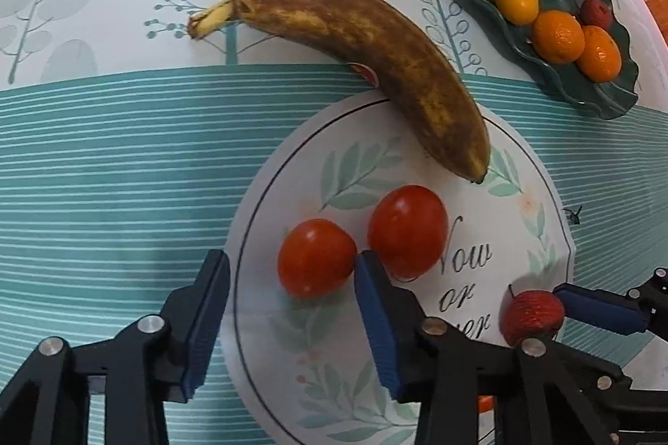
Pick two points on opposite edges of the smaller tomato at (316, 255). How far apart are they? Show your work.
Actual size: about 3.1 cm
Endpoints: (306, 298), (325, 219)
Size in pixels = sqrt((325 - 306)^2 + (298 - 219)^2) = 81 px
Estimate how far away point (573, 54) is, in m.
0.160
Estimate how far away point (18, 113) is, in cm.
13.9
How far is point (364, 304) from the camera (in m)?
0.103
